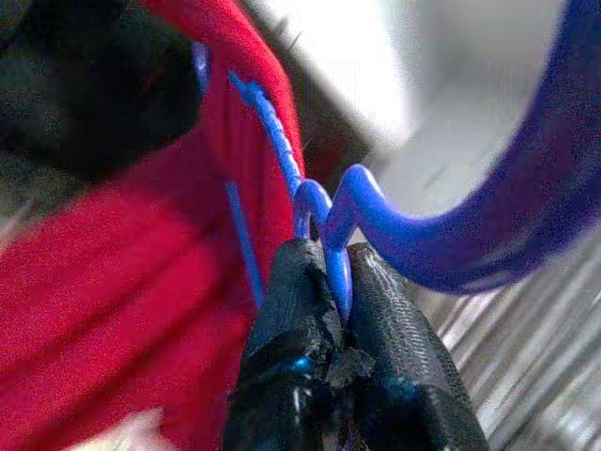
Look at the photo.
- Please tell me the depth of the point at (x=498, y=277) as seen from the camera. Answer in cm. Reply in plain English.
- The point at (x=498, y=277) has a depth from the camera of 5 centimetres.
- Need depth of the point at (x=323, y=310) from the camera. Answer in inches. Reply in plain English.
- Along the camera's viewing axis, the point at (x=323, y=310) is 3 inches out.
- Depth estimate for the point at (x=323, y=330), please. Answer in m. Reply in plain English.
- From where the picture was taken, the point at (x=323, y=330) is about 0.06 metres away.
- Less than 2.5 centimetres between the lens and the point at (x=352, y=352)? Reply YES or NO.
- NO
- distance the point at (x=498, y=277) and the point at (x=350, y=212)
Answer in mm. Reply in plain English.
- Measured point to point, the point at (x=498, y=277) and the point at (x=350, y=212) are 24 millimetres apart.
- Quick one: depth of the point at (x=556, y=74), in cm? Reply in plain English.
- The camera is separated from the point at (x=556, y=74) by 4 centimetres.
